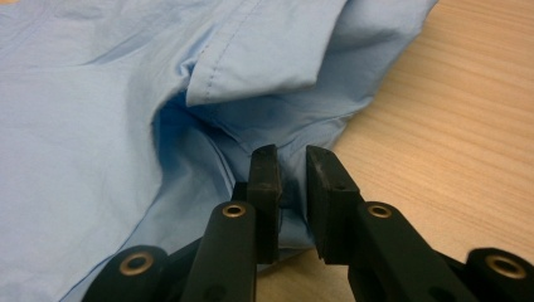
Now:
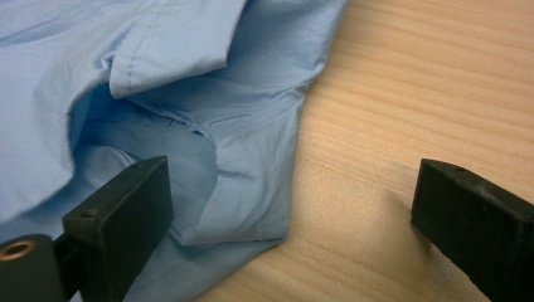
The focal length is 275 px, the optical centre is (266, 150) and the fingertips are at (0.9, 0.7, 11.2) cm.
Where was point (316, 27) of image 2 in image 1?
[373, 62]
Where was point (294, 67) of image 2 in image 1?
[343, 96]
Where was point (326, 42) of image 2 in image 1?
[379, 77]
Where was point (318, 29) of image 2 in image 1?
[373, 65]
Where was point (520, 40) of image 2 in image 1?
out of view
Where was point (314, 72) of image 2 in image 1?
[361, 105]
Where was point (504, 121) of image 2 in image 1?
out of view
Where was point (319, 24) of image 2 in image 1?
[376, 60]
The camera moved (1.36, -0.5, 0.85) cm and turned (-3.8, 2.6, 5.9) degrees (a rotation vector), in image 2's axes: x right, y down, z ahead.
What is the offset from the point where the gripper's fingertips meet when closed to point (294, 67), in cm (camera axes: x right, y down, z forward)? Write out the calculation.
Match in image 1: (343, 96)
Lens distortion: small
With the camera's turn undone = (343, 96) rotated by (3.8, -2.6, -5.9) degrees = (324, 70)
Disparity in x = 324 − 294 = 30 px
Pixels from centre = 324 − 266 = 58 px
Depth = (focal length × move right − pixels from centre × move ahead) / disparity = (275 × 1.36 − 58 × 0.85) / 30 = (374 − 49.3) / 30 = 324.7 / 30 = 10.8 cm
Right of the camera = (x − centre x) × depth / focal length = (294 − 266) × 10.8 / 275 = 1.1 cm
Down from the camera = (y − centre y) × depth / focal length = (67 − 150) × 10.8 / 275 = -3.3 cm
Offset = (right, down, depth) − fingertips = (1.1, -3.3, 10.8) − (0.9, 0.7, 11.2) = (0.2, -4.0, -0.4) cm
Between the fingers? no
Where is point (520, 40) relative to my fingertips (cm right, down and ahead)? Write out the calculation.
Match in image 1: out of view, so can't triangulate
Depth by eye ≈ 14.0 cm
Right of the camera ≈ 13.1 cm
Down from the camera ≈ -5.6 cm
Offset = (right, down, depth) − fingertips = (13.1, -5.6, 14.0) − (0.9, 0.7, 11.2) = (12.2, -6.3, 2.8) cm
Between the fingers? no
